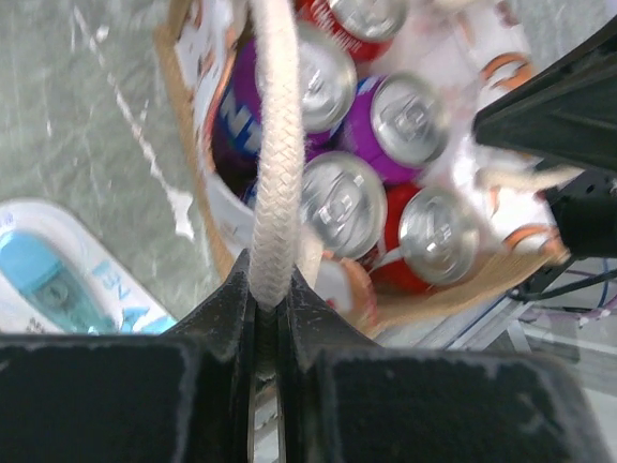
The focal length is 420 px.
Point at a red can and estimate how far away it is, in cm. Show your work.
Pixel: (427, 249)
Edges: (409, 292), (439, 188)
Size in the image = √((439 − 409)² + (292 − 188)²) = 108 px
Actual size ≈ 6.1 cm
Depth = focal length × actual size ÷ size in the image = 420 × 6.1 ÷ 108 = 23.7 cm
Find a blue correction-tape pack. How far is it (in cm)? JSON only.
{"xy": [36, 272], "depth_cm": 23.6}
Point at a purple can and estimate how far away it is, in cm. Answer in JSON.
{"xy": [396, 120], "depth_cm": 22.7}
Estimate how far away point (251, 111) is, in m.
0.211
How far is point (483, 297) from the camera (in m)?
0.204
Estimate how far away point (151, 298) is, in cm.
27.8
